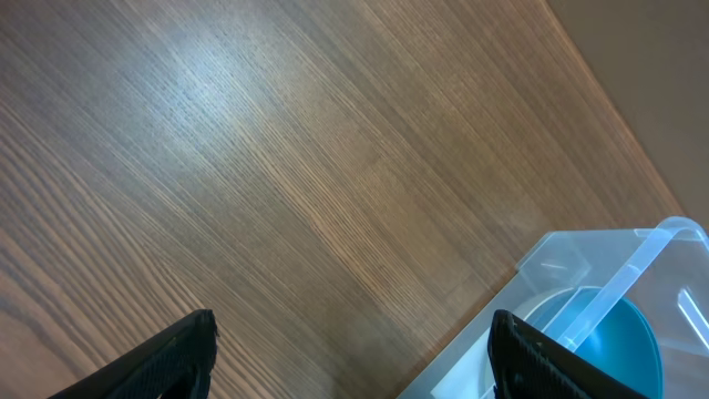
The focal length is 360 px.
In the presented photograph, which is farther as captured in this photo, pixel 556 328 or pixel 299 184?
pixel 299 184

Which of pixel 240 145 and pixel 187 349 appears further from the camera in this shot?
pixel 240 145

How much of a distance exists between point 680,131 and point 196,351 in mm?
536

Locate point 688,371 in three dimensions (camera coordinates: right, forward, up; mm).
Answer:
(386, 413, -198)

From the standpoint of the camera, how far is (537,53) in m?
0.421

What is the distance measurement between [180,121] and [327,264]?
0.191 m

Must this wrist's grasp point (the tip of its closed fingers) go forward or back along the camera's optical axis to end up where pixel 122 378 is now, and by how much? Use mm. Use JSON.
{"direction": "back", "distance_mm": 35}

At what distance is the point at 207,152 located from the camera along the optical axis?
1.087 feet

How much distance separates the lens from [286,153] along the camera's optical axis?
0.349 meters

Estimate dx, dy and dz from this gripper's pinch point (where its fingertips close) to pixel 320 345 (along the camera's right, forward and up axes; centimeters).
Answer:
(-3.3, 25.8, -10.9)

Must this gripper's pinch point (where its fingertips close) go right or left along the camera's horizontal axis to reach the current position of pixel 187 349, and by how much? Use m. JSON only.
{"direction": "left", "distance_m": 0.036}

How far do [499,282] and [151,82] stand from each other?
407 millimetres

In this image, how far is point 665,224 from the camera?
29.1 centimetres

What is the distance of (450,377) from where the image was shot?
0.378 m

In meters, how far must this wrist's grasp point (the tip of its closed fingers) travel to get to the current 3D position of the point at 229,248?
0.266

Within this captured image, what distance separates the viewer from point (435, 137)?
15.25 inches

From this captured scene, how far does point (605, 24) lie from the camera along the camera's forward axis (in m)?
0.391

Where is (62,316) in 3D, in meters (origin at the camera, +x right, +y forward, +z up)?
(-0.248, 0.301, -0.098)

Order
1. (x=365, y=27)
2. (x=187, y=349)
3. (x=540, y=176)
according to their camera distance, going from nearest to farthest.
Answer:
(x=187, y=349), (x=365, y=27), (x=540, y=176)

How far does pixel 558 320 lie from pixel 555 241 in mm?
130

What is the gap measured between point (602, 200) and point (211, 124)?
0.457m

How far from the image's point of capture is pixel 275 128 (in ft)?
1.137

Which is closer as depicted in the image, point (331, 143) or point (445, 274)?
point (331, 143)

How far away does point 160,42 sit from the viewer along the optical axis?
323 millimetres

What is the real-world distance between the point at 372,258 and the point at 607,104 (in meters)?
0.356

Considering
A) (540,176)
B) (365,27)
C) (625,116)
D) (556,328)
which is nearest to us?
(556,328)

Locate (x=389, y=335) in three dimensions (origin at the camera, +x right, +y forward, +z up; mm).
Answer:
(35, 371, -139)
